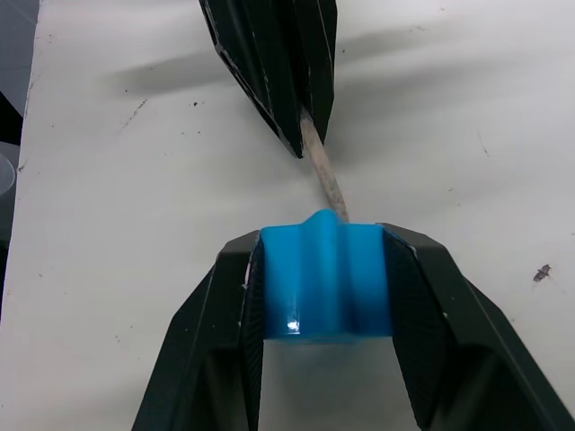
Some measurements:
The point at (264, 225) — depth?
[A] 1.9 inches
[B] 2.9 inches
[C] 1.2 inches
[D] 4.6 inches
D
How far from the camera would you say the point at (419, 37) is?
[A] 8.8 inches
[B] 6.2 inches
B
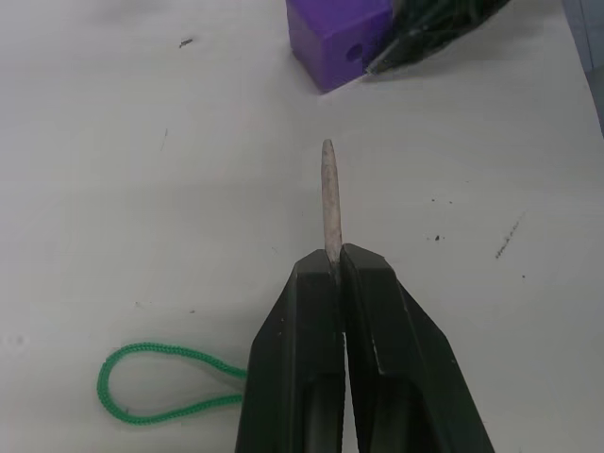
The point at (442, 357) — depth?
[A] 2.4 inches
[B] 0.9 inches
[C] 1.2 inches
[D] 1.7 inches
A
How far from the camera would you say the point at (443, 35) is?
[A] 13.0 inches
[B] 8.5 inches
[C] 5.5 inches
[D] 3.6 inches
C
